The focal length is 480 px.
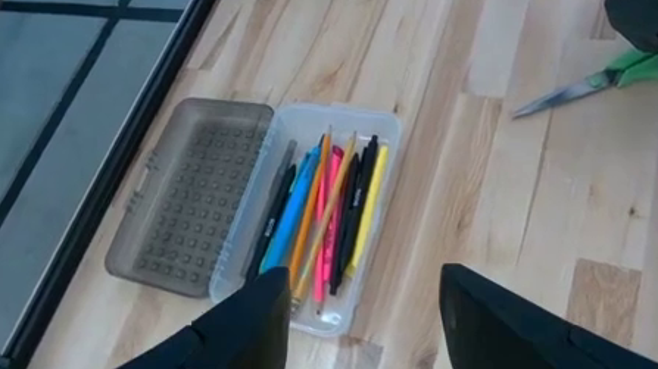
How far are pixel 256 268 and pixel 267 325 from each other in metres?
0.384

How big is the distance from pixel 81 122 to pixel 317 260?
6.126 ft

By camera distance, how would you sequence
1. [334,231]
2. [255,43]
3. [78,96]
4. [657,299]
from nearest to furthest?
[657,299] < [334,231] < [255,43] < [78,96]

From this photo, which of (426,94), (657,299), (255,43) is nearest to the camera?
(657,299)

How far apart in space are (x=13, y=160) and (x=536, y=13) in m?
2.144

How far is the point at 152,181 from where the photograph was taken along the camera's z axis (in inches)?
20.89

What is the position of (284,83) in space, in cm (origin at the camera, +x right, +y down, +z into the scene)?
(-5.2, -11.9, 56.5)

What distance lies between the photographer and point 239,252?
17.99 inches

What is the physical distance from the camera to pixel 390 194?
1.514 feet

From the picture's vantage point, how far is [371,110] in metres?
0.473

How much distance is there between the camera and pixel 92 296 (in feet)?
1.668

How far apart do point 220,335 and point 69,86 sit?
7.762 ft

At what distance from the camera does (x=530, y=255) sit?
40.0 cm

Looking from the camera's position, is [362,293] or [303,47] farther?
[303,47]

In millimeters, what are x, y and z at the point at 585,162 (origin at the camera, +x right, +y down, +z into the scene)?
(226, -19, 422)

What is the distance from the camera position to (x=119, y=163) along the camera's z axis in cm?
56.6

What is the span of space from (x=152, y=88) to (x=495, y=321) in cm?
60.1

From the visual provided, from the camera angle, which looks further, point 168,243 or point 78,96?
point 78,96

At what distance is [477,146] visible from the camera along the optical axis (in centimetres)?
45.9

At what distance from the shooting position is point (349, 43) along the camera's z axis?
0.564 metres

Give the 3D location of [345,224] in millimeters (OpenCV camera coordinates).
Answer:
(15, 37, 441)

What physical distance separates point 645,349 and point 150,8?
2305 millimetres

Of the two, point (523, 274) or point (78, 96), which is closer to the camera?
point (523, 274)
